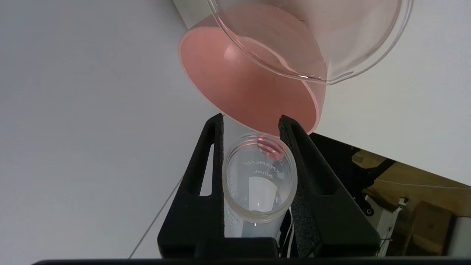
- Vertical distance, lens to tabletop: 18.5 cm.
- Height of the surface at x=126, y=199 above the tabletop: 23.7 cm.
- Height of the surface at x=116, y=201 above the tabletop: 24.3 cm.
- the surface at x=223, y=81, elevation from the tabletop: 5.3 cm.
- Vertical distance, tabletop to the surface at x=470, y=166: 0.0 cm.
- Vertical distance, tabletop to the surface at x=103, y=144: 18.9 cm.
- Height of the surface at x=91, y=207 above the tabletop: 26.0 cm.
